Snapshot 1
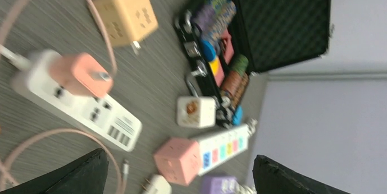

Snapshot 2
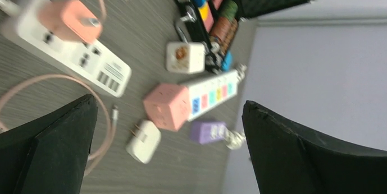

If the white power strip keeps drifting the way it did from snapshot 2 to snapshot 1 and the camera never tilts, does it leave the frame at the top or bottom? bottom
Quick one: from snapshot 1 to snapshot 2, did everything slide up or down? up
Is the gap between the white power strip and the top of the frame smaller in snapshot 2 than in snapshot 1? yes
